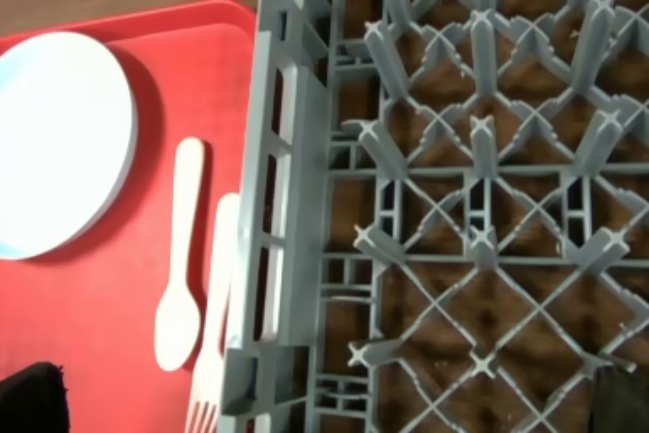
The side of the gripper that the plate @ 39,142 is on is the left.
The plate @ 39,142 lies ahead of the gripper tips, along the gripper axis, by 13.6 inches.
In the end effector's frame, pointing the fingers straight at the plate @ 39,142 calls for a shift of 9.3 inches to the left and 3.0 inches down.
